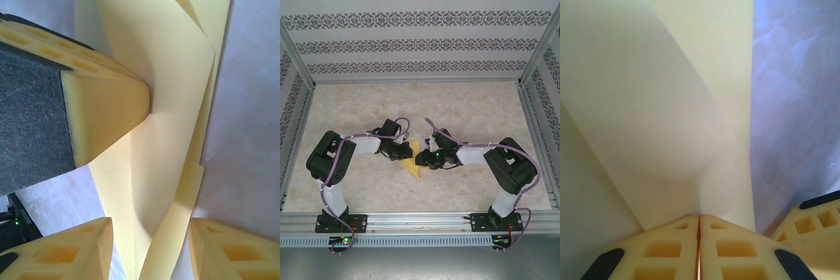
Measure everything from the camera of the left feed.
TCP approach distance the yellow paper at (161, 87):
2.6 cm
